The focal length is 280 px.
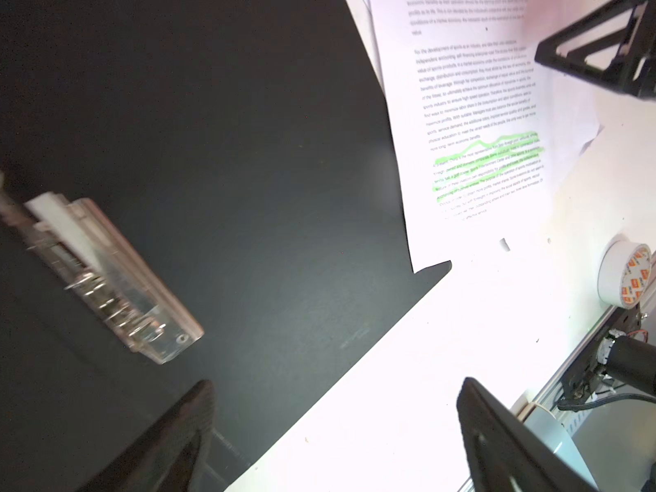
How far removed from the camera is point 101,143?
0.149 m

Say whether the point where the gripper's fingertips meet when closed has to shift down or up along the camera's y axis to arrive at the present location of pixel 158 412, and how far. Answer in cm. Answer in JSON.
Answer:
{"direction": "down", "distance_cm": 5.2}

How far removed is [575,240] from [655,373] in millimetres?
188

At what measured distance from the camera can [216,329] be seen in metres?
0.189

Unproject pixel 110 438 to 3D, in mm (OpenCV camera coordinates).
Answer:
(-135, 111, 174)

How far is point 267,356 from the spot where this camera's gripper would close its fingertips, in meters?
0.124

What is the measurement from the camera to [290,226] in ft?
0.648

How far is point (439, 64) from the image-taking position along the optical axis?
0.228 meters

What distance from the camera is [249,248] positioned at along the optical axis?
0.189m

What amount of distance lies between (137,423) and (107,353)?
1.93 inches

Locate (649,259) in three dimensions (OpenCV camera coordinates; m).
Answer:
(0.473, 0.018, 0.396)

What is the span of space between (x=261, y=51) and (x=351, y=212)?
0.117 meters

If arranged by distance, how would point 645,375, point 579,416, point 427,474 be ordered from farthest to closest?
point 579,416
point 645,375
point 427,474

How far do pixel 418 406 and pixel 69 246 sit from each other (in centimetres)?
30.8

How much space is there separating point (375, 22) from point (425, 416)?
0.341 m

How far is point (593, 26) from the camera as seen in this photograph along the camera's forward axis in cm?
20.7

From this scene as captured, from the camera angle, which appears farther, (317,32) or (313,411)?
(313,411)

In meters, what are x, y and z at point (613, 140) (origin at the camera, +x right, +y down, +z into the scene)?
(0.375, -0.130, 0.352)

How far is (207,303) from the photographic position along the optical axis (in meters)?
0.184

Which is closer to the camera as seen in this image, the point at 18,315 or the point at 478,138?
the point at 18,315

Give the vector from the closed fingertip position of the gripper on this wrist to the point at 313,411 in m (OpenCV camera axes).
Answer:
(-0.013, 0.080, 0.137)

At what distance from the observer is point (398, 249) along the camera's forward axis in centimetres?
24.0

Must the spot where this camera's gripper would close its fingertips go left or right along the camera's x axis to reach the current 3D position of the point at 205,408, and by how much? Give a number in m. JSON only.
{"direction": "left", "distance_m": 0.040}

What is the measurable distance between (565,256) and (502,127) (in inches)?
7.86

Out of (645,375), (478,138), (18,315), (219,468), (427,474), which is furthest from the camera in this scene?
(645,375)

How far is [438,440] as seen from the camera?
304 millimetres

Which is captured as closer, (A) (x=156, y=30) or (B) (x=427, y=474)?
(A) (x=156, y=30)
